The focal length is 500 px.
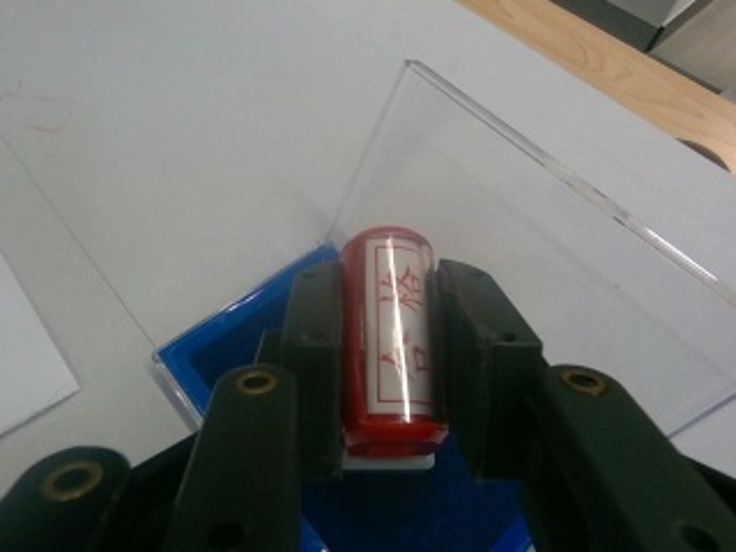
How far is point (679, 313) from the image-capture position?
0.151 metres

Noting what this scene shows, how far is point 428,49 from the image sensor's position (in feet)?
1.067

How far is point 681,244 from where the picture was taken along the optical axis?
0.258 meters

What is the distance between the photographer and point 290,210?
24.4 centimetres

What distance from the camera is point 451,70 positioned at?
316 millimetres

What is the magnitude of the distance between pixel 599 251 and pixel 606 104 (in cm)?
18.9

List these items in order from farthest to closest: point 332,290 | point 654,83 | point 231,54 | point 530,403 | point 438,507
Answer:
point 654,83
point 231,54
point 438,507
point 332,290
point 530,403

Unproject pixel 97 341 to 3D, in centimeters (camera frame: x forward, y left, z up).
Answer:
(19.8, 11.0, -2.7)

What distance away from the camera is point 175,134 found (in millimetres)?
264

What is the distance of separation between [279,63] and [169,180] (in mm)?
111

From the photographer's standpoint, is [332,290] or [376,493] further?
[376,493]

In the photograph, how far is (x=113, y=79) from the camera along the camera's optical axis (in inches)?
11.13

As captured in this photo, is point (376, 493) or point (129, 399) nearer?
point (376, 493)

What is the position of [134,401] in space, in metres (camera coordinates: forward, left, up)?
(0.187, 0.090, -0.048)

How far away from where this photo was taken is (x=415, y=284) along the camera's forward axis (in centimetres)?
9.7

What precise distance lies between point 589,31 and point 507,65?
116 millimetres

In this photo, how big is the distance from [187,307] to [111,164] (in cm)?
9.6

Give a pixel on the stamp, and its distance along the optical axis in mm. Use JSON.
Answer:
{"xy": [389, 334], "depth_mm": 91}
